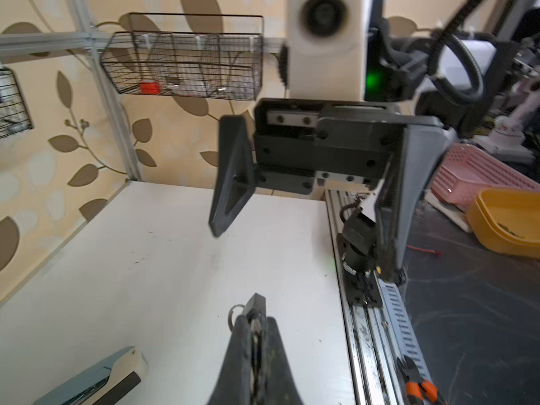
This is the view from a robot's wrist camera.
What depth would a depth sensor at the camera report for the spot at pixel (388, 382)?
Close to 387 mm.

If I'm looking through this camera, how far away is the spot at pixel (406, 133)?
Its depth is about 131 mm.

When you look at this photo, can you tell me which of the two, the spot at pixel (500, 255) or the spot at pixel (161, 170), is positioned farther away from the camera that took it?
The spot at pixel (161, 170) is the more distant one.

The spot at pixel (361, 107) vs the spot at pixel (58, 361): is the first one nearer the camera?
Yes.

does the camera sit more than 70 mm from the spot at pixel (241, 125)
Yes.

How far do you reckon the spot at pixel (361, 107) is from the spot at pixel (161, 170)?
853 mm

